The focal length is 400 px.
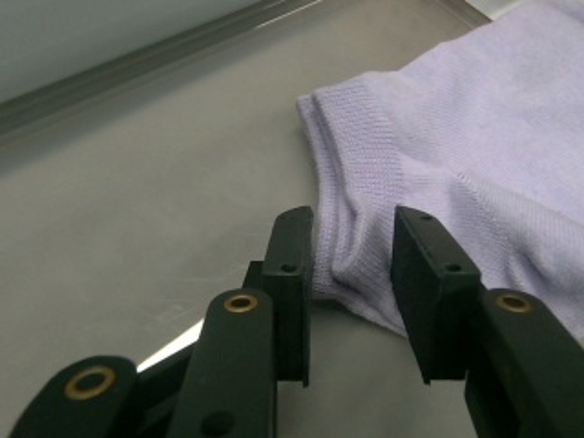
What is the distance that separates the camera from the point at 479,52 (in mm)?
142

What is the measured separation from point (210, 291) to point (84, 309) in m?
0.03

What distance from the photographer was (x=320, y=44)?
6.33 inches

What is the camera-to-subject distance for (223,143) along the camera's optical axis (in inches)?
5.27

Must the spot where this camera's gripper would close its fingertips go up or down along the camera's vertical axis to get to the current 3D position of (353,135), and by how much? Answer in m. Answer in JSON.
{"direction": "up", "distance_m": 0.029}

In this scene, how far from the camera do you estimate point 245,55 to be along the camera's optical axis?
0.15 meters

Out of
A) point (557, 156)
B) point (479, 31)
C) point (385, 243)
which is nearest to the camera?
point (385, 243)

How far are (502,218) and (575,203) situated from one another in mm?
32

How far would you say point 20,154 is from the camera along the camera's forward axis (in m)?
0.13

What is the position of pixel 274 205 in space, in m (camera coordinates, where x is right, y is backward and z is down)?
(-0.005, -0.124, -0.004)

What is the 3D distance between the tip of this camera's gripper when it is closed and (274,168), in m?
0.04

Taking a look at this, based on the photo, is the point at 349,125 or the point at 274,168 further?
the point at 274,168

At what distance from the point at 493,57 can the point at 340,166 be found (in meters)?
0.09

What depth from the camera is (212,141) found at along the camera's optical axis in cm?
13.4

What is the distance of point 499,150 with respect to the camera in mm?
119

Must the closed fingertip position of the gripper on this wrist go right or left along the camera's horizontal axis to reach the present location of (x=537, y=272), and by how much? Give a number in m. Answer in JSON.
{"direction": "right", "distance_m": 0.047}

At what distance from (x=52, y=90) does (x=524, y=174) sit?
154 millimetres

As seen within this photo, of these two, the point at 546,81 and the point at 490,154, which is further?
the point at 546,81

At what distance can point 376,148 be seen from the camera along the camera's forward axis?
0.350ft

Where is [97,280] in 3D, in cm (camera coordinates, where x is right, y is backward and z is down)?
(-5.3, -10.9, 1.7)

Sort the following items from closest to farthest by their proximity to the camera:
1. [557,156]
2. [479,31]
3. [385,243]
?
[385,243]
[557,156]
[479,31]

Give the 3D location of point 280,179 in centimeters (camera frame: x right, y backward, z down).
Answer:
(-0.4, -12.8, -1.3)

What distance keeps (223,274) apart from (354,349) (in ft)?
0.14

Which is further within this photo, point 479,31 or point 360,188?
point 479,31

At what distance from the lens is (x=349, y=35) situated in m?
0.17

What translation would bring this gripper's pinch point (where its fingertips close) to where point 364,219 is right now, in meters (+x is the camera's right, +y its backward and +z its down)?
(0.002, 0.011, -0.006)

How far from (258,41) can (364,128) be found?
77 mm
